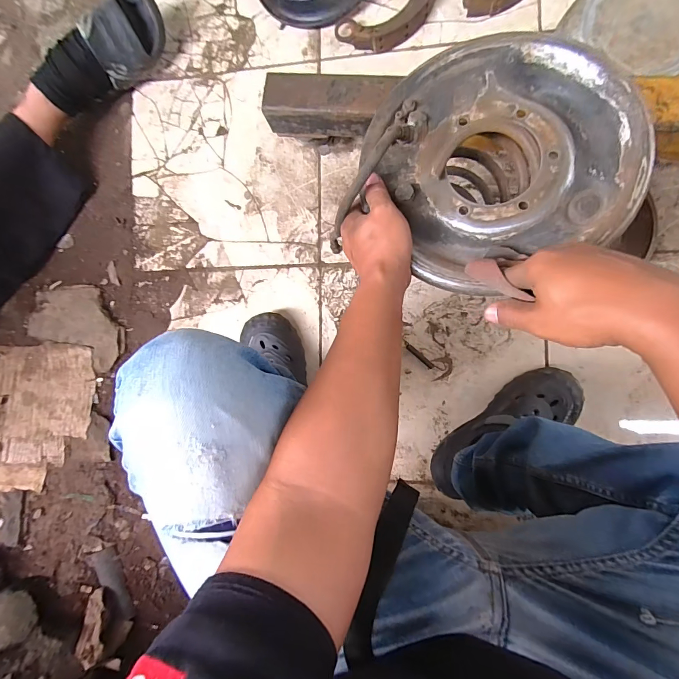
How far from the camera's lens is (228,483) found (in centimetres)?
24.1

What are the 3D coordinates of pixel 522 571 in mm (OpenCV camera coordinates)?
(165, 208, 327)

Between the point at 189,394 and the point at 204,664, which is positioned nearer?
the point at 204,664

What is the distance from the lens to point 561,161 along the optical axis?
0.359 metres

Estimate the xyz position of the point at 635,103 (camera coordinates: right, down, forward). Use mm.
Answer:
(274, -219, 337)

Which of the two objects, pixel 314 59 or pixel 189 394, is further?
pixel 314 59

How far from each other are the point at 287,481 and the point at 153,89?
0.865m

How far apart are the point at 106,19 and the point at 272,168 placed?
1.205 ft

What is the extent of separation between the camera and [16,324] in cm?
77.0

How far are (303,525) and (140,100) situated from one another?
0.892m

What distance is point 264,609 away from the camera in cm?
17.7

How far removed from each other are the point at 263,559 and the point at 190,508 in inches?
2.70

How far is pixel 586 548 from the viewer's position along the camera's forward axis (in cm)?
33.0

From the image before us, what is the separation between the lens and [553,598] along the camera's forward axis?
0.308 metres

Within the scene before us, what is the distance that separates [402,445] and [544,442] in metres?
0.250

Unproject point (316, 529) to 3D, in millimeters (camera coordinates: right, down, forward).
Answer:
(-14, 112, 216)

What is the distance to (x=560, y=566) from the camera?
0.322m

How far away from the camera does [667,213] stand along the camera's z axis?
612 millimetres

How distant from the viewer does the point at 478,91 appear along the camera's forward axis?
0.383 meters

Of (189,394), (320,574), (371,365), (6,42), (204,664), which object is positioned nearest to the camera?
(204,664)

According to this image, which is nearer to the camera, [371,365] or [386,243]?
[371,365]

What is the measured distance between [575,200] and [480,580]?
37.1cm

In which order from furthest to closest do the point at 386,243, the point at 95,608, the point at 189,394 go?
the point at 95,608 > the point at 386,243 > the point at 189,394
